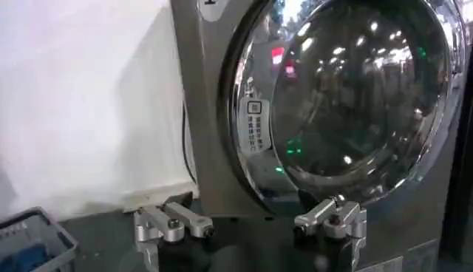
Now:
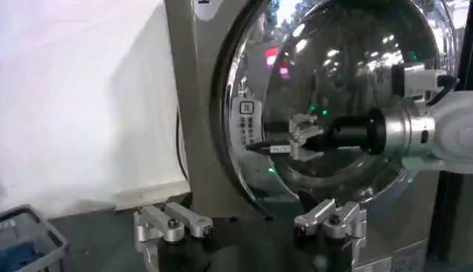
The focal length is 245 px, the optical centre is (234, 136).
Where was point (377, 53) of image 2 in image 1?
[384, 50]
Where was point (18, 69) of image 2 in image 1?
[27, 74]
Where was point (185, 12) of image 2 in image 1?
[190, 13]
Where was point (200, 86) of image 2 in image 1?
[207, 86]
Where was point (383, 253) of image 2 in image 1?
[395, 252]
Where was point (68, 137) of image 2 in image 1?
[76, 140]
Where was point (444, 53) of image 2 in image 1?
[454, 48]
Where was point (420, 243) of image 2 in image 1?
[432, 242]
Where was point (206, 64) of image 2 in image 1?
[213, 65]
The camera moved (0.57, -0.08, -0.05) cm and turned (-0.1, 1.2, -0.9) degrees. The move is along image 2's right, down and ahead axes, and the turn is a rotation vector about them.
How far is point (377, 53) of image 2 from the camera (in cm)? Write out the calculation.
In image 1: (384, 50)
Lens distortion: small
Without the rotation = (384, 50) rotated by (0.1, -1.2, 0.9) degrees = (378, 53)
Disparity in x = 378 - 377 = 1 px, too small to triangulate
Depth by eye ≈ 51.2 cm
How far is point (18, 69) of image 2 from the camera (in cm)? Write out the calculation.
In image 1: (27, 74)
Lens distortion: small
Without the rotation = (27, 74) rotated by (0.1, -1.2, 0.9) degrees = (19, 69)
Disparity in x = 19 - 18 = 1 px, too small to triangulate
Depth by eye ≈ 132.2 cm
